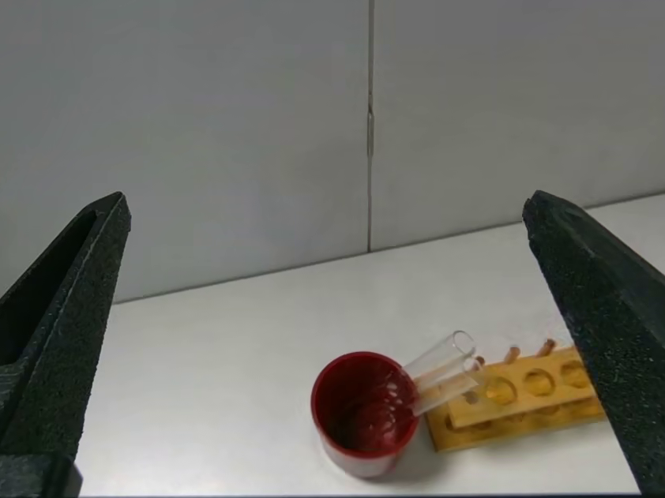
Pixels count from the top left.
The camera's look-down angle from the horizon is 55°.
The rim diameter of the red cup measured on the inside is 7.5 cm.
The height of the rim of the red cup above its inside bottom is 8.3 cm.
